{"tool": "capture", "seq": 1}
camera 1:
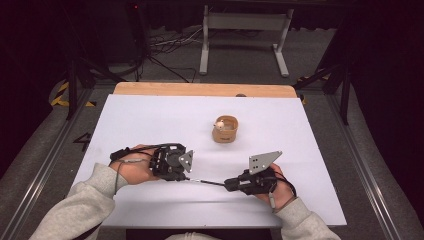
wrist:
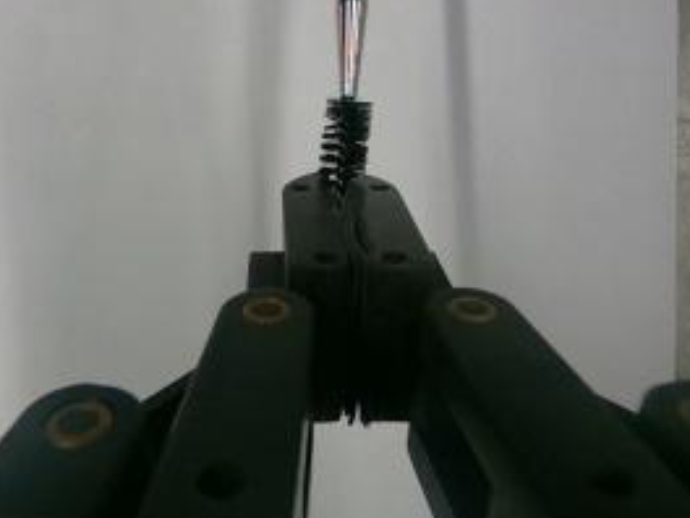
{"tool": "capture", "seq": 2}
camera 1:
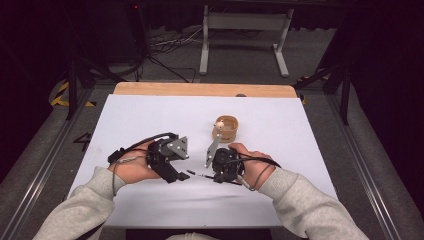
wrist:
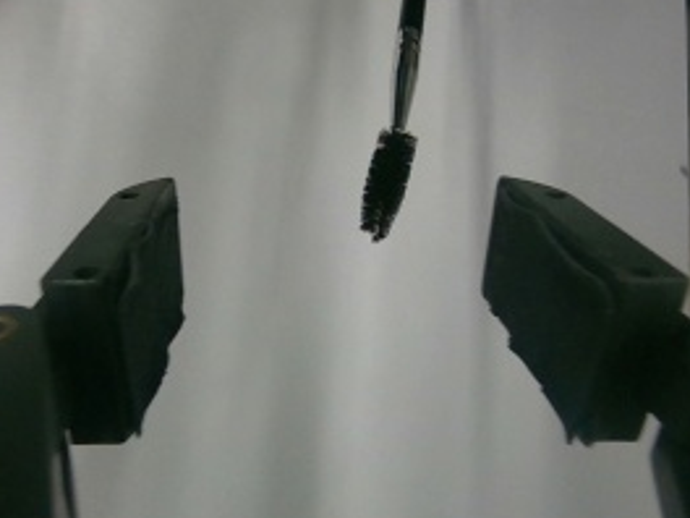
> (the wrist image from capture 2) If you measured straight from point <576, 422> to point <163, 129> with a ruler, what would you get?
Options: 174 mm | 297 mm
174 mm
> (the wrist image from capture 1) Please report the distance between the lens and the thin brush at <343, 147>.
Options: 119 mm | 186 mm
119 mm
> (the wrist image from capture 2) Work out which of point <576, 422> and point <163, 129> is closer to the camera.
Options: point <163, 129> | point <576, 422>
point <576, 422>
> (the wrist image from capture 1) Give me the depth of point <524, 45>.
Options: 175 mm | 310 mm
175 mm
